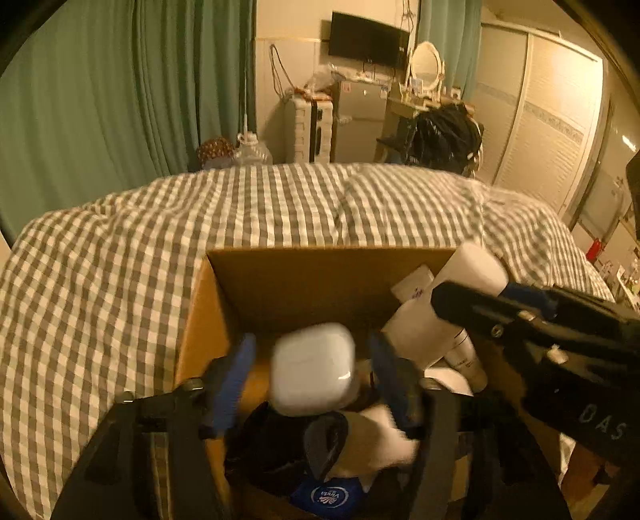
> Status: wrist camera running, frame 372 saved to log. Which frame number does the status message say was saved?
The status message says frame 372 was saved.
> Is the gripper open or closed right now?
The gripper is open, with its two fingers apart.
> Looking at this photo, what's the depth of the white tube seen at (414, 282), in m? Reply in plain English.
Estimated at 0.158m.
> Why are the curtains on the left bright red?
They're green, not red.
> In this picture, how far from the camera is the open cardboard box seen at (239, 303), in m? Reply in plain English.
Depth: 0.168m.
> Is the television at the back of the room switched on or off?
It looks off; dark screen.
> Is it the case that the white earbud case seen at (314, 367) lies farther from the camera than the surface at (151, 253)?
No
